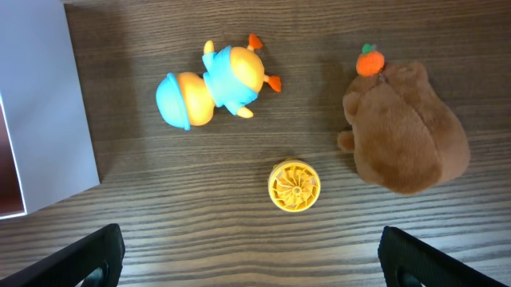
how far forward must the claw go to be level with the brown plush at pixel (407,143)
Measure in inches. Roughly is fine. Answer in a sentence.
In the gripper's forward direction, the gap from the tips to the brown plush at pixel (407,143) measures 4 inches.
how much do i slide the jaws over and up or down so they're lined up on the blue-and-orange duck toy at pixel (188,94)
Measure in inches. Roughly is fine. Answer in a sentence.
In the wrist camera view, aligning the jaws with the blue-and-orange duck toy at pixel (188,94) takes a move of 2 inches to the left and 1 inch up.
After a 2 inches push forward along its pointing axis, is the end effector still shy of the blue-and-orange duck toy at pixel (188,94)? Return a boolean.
true
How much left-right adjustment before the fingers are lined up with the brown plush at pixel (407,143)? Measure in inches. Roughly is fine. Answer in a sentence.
With respect to the gripper tips, the lateral displacement of the brown plush at pixel (407,143) is 4 inches to the right.
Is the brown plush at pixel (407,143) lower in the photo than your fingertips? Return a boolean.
False.
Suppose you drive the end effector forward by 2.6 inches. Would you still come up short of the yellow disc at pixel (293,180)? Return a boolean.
true
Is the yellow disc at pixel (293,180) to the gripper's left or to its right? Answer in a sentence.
Measured against the claw, the yellow disc at pixel (293,180) lies right.
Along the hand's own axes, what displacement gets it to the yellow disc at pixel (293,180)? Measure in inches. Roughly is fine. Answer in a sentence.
The gripper should go 1 inch to the right, 3 inches down and 6 inches forward.
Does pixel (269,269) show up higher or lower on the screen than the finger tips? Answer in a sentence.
In the frame, pixel (269,269) appears lower than the finger tips.
